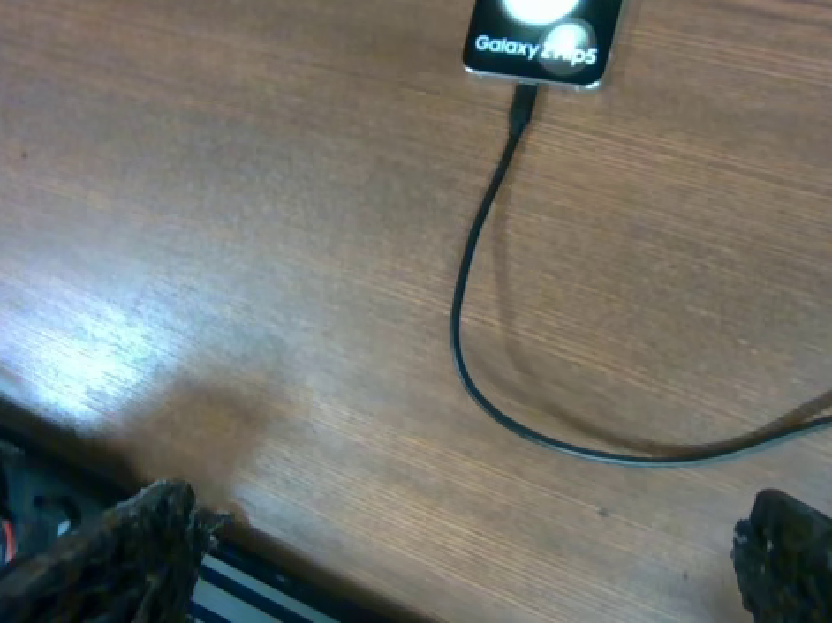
The forward offset of the phone from the gripper's fingertips along the gripper's pointing direction is 9.1 inches.
The lateral move that lines the hand up with the phone is 1.2 inches right.
